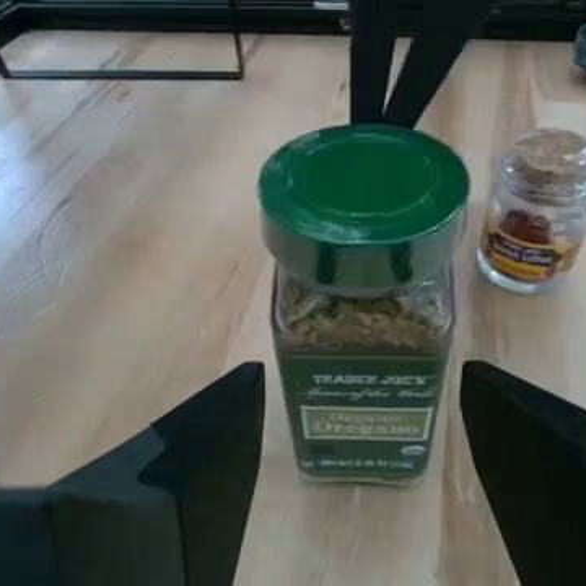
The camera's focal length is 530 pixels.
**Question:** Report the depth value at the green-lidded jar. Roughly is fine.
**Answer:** about 11 cm

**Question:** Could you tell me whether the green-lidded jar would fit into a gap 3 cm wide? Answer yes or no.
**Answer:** no

